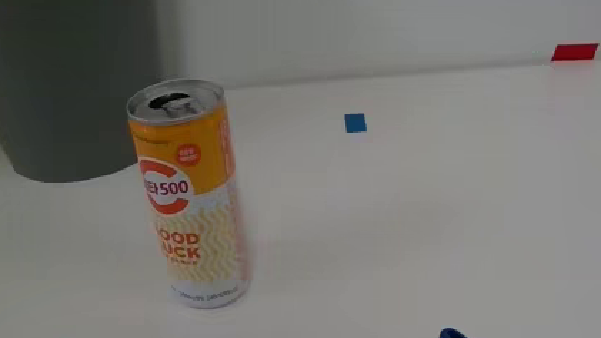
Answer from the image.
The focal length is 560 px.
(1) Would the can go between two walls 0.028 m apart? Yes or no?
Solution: No
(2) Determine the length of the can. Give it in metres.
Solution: Around 0.137 m
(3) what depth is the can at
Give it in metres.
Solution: Around 0.297 m
